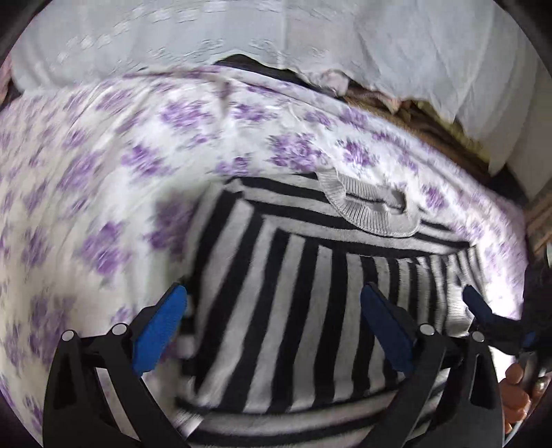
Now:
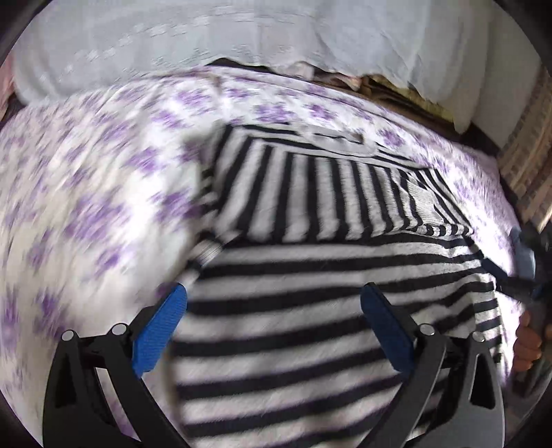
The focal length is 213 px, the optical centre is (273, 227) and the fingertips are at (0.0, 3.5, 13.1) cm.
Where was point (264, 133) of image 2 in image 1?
[280, 196]
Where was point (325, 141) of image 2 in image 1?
[360, 210]
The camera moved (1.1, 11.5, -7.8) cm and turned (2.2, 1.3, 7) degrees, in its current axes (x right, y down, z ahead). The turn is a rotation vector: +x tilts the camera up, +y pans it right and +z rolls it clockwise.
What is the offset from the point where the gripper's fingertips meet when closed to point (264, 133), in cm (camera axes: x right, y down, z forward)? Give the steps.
In image 1: (280, 196)
Lens distortion: too large to triangulate
Depth ≈ 29.1 cm
Right of the camera ≈ -1.2 cm
Down from the camera ≈ -13.8 cm
Offset = (right, down, depth) - fingertips = (-1.2, -13.8, 29.1) - (0.0, 3.5, 13.1) = (-1.2, -17.3, 16.0) cm
Between the fingers? no
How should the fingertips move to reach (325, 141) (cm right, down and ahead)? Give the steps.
In image 1: (360, 210)
Lens distortion: too large to triangulate
Depth ≈ 31.1 cm
Right of the camera ≈ 8.3 cm
Down from the camera ≈ -13.7 cm
Offset = (right, down, depth) - fingertips = (8.3, -13.7, 31.1) - (0.0, 3.5, 13.1) = (8.3, -17.2, 18.0) cm
Between the fingers? no
